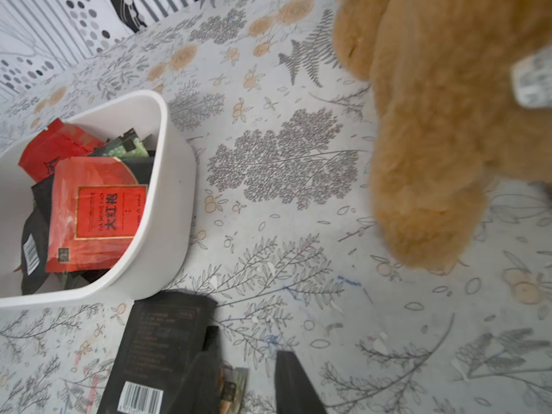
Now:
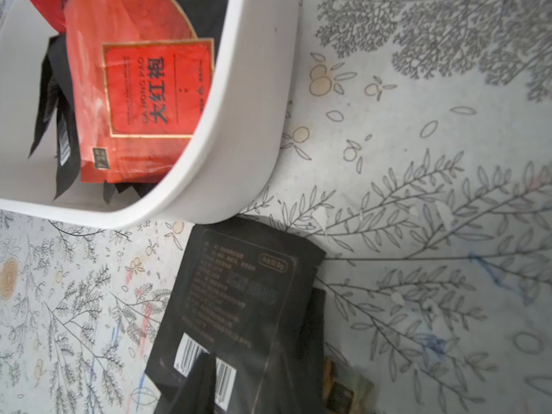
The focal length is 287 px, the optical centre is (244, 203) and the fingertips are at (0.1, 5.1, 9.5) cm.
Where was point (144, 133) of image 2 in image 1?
[99, 236]
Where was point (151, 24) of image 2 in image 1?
[111, 176]
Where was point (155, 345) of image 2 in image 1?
[101, 405]
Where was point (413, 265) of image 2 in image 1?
[260, 298]
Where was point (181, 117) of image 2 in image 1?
[125, 226]
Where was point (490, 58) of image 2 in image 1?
[283, 191]
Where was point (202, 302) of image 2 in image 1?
[139, 355]
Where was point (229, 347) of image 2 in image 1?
[158, 376]
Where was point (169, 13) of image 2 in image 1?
[122, 171]
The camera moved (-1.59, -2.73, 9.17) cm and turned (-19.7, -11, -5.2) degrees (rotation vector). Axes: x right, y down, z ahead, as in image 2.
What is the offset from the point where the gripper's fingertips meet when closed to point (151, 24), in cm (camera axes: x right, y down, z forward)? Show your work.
Match in image 1: (111, 176)
Lens distortion: small, but non-square pixels can throw off triangulation
Depth ~ 12.2 cm
Right of the camera ~ -3.9 cm
Down from the camera ~ -7.1 cm
Offset = (right, down, depth) - fingertips = (-3.9, -7.1, 12.2) - (0.1, 5.1, 9.5) = (-4.0, -12.2, 2.7) cm
Is that point where the fingertips would close? no
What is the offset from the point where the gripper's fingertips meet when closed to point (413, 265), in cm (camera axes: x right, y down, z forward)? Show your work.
Match in image 1: (260, 298)
Lens distortion: small
Without the rotation = (260, 298) rotated by (19.7, 11, 5.2) degrees = (311, 201)
Parallax in x = 311 - 413 = -102 px
Pixels from centre = 311 - 244 = 67 px
Depth = (focal length * move right - pixels from centre * move ahead) / parallax = (287 * (-1.59) - 67 * 9.17) / (-102) = (-456.33 - 614.39) / (-102) = -1070.72 / (-102) = 10.5 cm
Right of the camera ~ 6.2 cm
Down from the camera ~ 2.1 cm
Offset = (right, down, depth) - fingertips = (6.2, 2.1, 10.5) - (0.1, 5.1, 9.5) = (6.1, -3.0, 1.0) cm
Is that point where the fingertips would close? no
